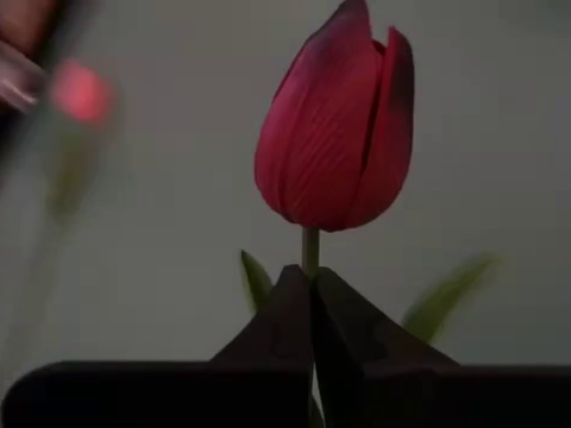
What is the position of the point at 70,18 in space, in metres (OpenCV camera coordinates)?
(-0.234, -0.213, 0.409)

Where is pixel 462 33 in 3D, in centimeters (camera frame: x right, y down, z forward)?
(9.8, -10.0, 21.5)

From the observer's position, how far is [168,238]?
28.5cm

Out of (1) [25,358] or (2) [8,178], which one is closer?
(1) [25,358]

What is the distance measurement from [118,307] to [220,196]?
0.123 metres

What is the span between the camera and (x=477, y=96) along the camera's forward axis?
0.671ft

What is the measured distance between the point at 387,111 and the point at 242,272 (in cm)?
18.2

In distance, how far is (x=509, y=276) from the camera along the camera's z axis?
0.595ft

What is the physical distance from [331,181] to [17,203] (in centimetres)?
41.5

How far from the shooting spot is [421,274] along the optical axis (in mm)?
199

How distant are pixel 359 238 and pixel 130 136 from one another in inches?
8.80

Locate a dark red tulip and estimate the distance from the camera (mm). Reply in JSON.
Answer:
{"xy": [332, 124], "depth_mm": 84}

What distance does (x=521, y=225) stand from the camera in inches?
7.23

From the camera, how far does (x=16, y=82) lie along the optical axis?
40.1cm

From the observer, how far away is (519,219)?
0.184 m

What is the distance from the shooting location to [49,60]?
0.406m

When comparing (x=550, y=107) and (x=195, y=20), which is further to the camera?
(x=195, y=20)

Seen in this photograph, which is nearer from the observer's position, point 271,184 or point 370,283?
point 271,184
